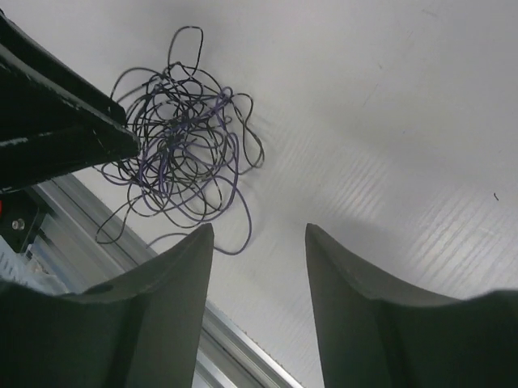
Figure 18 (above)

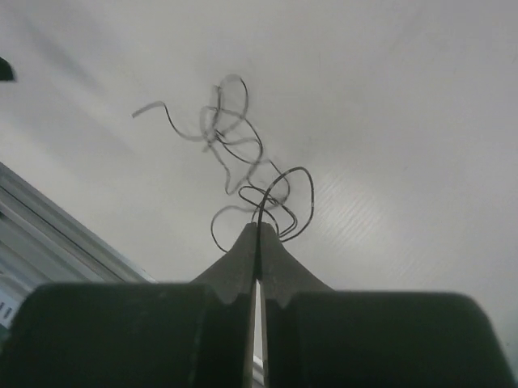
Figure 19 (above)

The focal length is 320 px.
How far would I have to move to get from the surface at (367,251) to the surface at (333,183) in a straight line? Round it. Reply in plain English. The straight-line distance between the surface at (367,251) and the surface at (333,183) is 8 centimeters.
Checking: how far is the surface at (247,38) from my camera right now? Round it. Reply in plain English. The photo places the surface at (247,38) at a depth of 33 centimeters.
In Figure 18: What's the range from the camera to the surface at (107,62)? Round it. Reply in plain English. The range from the camera to the surface at (107,62) is 32 centimeters.
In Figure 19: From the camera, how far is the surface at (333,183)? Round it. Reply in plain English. Seen from the camera, the surface at (333,183) lies at a depth of 34 centimeters.
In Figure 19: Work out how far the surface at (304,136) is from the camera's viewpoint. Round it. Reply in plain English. The camera is separated from the surface at (304,136) by 34 centimeters.
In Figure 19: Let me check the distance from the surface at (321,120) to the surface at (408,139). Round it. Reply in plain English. Between the surface at (321,120) and the surface at (408,139), the distance is 9 centimeters.
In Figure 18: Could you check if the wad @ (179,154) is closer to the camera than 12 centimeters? No
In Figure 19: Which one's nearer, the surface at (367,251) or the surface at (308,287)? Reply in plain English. Between the surface at (308,287) and the surface at (367,251), the nearer to the camera turns out to be the surface at (308,287).
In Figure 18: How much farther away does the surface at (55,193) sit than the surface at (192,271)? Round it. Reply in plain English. From the viewpoint, the surface at (55,193) is farther than the surface at (192,271) by approximately 24 centimeters.
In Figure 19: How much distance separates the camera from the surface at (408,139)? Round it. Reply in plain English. From where the picture was taken, the surface at (408,139) is about 34 centimeters away.
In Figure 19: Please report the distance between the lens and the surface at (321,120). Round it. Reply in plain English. The range from the camera to the surface at (321,120) is 34 centimeters.
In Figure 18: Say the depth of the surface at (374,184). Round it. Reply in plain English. Along the camera's viewing axis, the surface at (374,184) is 22 centimeters out.
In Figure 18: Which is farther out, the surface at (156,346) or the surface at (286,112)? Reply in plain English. Of the surface at (156,346) and the surface at (286,112), the more distant from the viewpoint is the surface at (286,112).
